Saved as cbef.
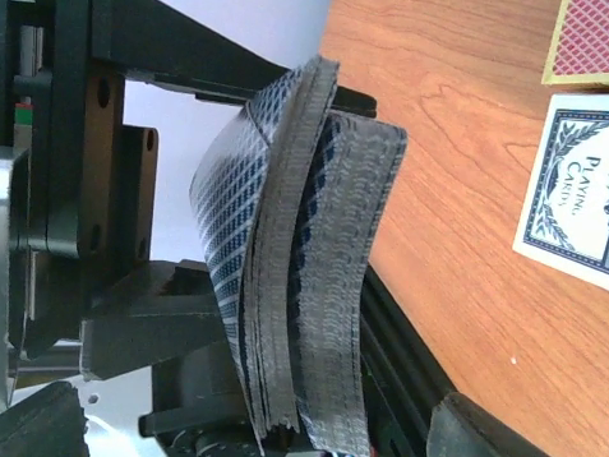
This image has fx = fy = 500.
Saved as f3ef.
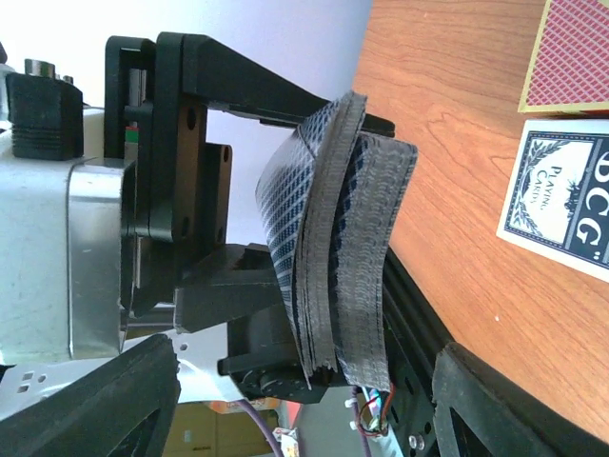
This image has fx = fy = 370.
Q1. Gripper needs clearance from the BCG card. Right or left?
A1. Left.

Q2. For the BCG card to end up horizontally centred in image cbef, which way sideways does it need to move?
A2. Left.

